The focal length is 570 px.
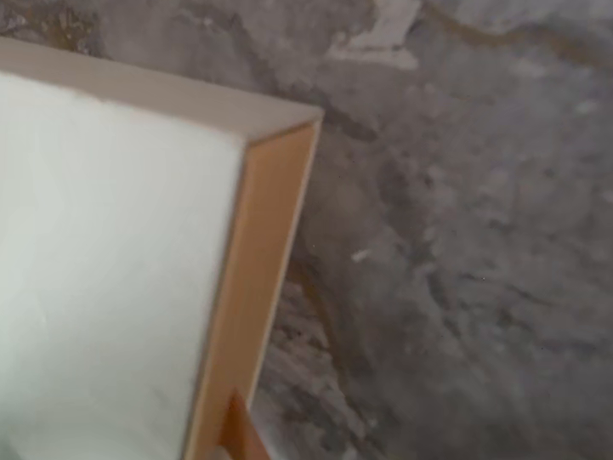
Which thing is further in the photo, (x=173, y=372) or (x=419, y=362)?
(x=419, y=362)

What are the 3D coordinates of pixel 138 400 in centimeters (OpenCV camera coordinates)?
(-2.2, 2.2, 7.5)

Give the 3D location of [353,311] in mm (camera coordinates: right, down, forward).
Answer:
(6, 12, 105)

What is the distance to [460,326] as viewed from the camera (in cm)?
10.1

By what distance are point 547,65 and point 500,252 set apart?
0.024 meters

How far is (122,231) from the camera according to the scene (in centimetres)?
7.0

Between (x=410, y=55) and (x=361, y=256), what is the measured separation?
0.030 m

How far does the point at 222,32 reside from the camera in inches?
3.93

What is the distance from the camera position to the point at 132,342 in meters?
0.073

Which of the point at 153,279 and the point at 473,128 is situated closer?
the point at 153,279

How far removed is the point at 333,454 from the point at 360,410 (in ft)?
0.033

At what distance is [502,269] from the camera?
9.8 centimetres

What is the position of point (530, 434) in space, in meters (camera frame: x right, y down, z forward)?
(0.029, 0.027, 0.103)

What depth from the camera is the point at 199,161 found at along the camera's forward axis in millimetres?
66

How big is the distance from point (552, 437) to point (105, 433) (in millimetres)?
64

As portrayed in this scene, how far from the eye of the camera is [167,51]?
103 millimetres

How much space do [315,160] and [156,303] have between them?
0.132ft

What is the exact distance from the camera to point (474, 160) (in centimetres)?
9.6

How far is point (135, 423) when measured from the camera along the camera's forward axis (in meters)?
0.076

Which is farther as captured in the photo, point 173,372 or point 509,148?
point 509,148
